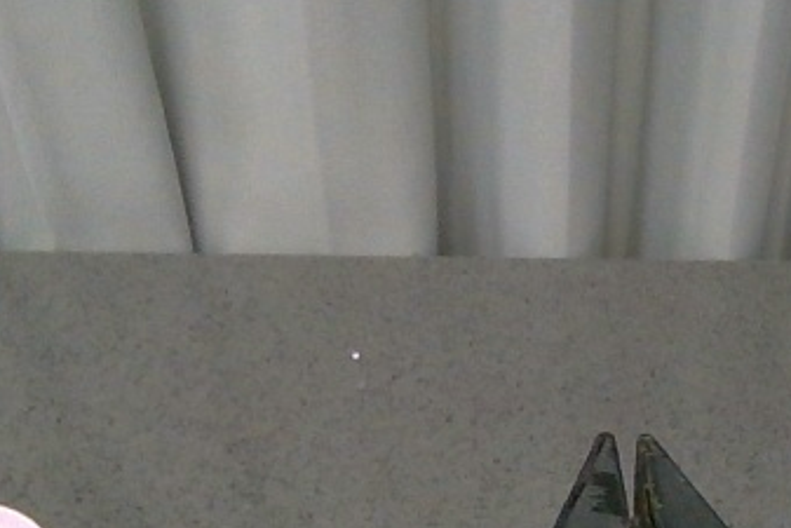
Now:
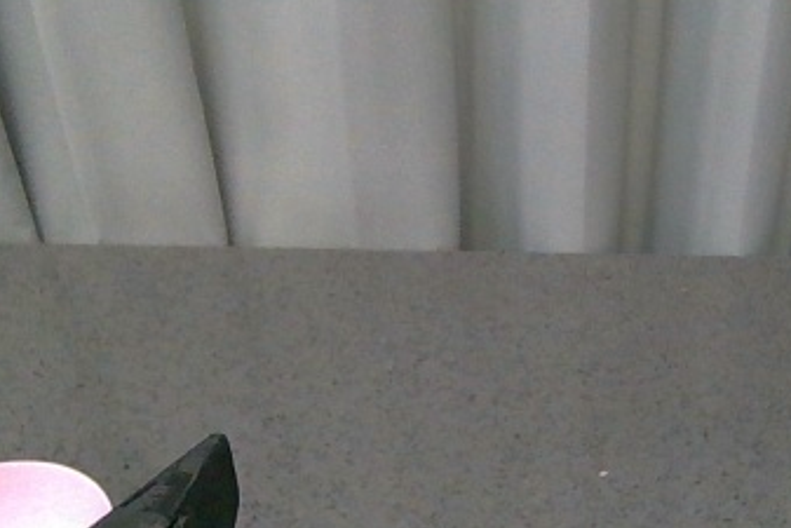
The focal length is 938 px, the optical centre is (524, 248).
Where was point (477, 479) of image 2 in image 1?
[455, 510]
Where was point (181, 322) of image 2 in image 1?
[142, 337]
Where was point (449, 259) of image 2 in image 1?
[426, 265]
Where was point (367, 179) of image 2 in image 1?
[338, 183]
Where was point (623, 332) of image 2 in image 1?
[609, 344]
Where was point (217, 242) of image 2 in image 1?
[180, 249]
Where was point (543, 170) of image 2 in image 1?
[524, 172]
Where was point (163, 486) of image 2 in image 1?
on the gripper
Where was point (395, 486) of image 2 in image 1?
[367, 519]
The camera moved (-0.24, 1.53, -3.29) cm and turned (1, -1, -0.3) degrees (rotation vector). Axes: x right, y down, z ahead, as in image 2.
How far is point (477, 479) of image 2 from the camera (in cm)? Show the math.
In image 1: (455, 510)
Lens distortion: small
With the camera's turn undone = (455, 510) rotated by (-1, 1, 0.3) degrees = (470, 527)
Disparity in y = 527 − 479 = 48 px
Pixels from centre = 527 − 248 = 279 px
Depth = (focal length × move down − pixels from centre × move ahead) ÷ disparity = (938 × 1.53 − 279 × (-3.29)) ÷ 48 = (1435.14 − (-917.91)) ÷ 48 = 2353.05 ÷ 48 = 49.0 cm
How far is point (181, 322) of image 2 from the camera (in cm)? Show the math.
In image 1: (142, 337)
Lens distortion: small
With the camera's turn undone = (142, 337) rotated by (-1, 1, 0.3) degrees = (160, 351)
Disparity in y = 351 − 322 = 29 px
Pixels from centre = 351 − 248 = 103 px
Depth = (focal length × move down − pixels from centre × move ahead) ÷ disparity = (938 × 1.53 − 103 × (-3.29)) ÷ 29 = (1435.14 − (-338.87)) ÷ 29 = 1774.01 ÷ 29 = 61.2 cm
